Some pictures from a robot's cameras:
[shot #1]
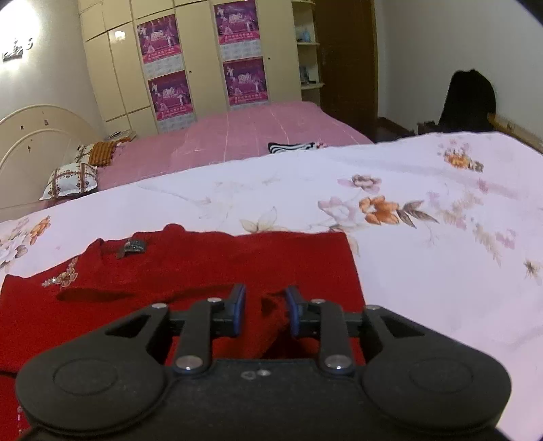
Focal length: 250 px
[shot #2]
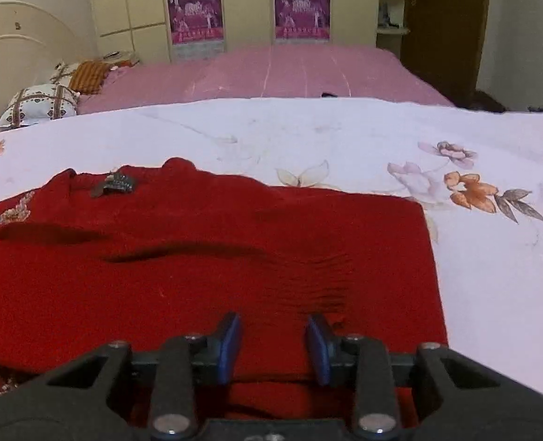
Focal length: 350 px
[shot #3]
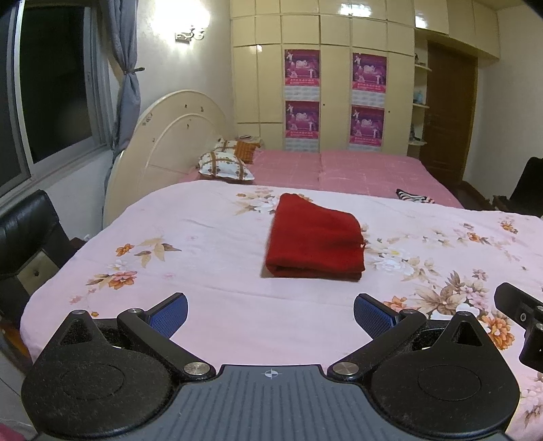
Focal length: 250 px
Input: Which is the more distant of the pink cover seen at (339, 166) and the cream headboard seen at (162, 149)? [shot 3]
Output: the pink cover
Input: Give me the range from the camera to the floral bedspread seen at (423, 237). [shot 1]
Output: 23.4cm
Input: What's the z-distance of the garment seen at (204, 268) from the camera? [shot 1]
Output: 19.6cm
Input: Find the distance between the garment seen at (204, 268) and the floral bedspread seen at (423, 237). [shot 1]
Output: 22.2cm
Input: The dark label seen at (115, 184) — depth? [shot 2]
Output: 26.8cm
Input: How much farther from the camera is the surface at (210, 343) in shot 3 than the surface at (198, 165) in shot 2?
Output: 8.5cm
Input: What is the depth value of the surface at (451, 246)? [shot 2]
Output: 21.1cm
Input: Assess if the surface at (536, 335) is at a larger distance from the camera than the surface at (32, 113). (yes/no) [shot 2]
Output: no
